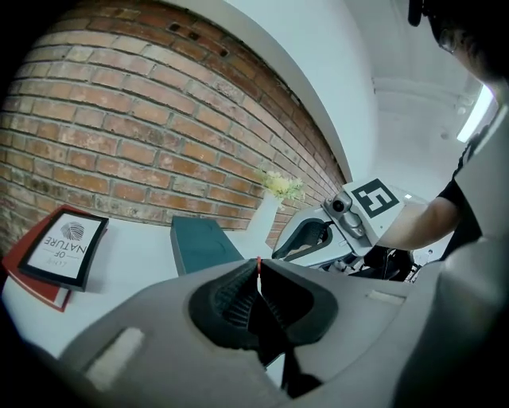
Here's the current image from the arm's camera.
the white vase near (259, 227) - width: 0.083 meters.
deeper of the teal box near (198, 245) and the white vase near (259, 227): The white vase.
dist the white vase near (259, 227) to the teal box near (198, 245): 0.250 meters.
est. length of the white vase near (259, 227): 0.193 meters.
